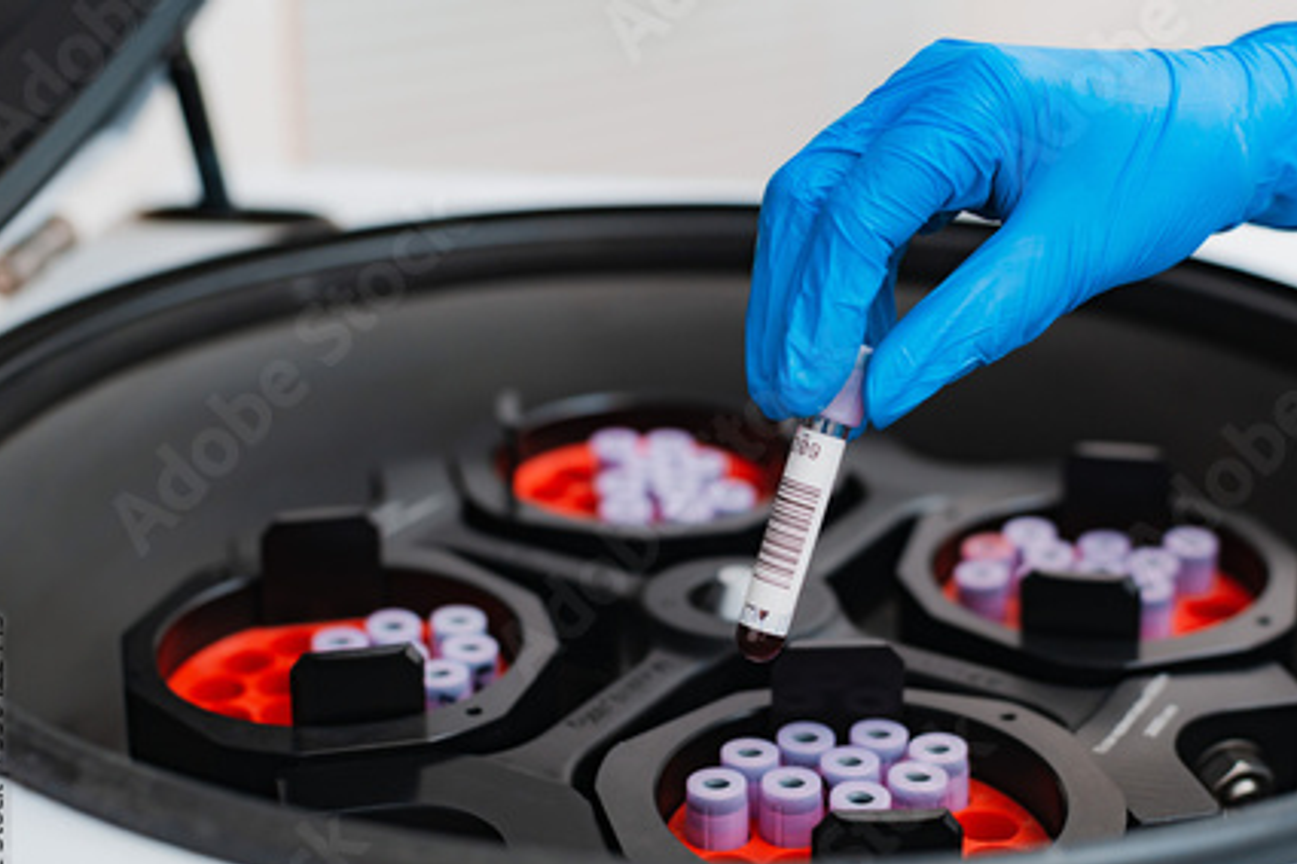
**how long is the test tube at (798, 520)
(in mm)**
78 millimetres

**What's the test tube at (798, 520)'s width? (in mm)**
12 millimetres

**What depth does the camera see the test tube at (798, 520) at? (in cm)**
63.6 centimetres

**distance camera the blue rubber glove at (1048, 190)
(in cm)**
65.6 centimetres

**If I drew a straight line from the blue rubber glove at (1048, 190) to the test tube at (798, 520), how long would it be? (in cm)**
10.4 centimetres

